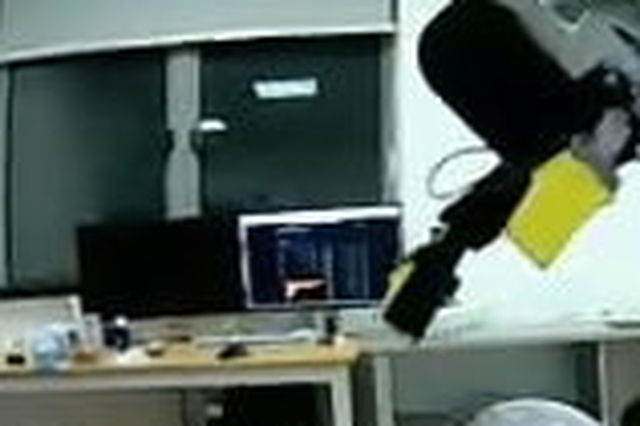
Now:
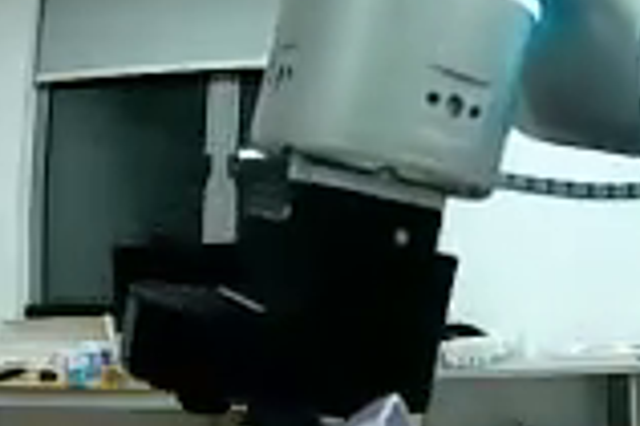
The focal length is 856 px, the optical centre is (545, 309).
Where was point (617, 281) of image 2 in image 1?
[582, 246]
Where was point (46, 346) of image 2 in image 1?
[12, 329]
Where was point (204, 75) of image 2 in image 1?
[164, 49]
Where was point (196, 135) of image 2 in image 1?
[157, 111]
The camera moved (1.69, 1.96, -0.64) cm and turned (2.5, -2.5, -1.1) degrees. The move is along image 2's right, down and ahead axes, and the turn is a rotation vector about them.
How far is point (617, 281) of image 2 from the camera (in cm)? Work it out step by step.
Match in image 1: (582, 246)
Lens distortion: small
Corrected for the turn = (582, 246) rotated by (-2.5, 2.5, 1.1) degrees = (620, 284)
Parallax in x = 620 - 617 = 3 px, too small to triangulate
Depth: about 306.7 cm
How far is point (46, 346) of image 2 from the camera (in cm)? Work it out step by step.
Match in image 1: (12, 329)
Lens distortion: too large to triangulate
Depth: about 278.4 cm
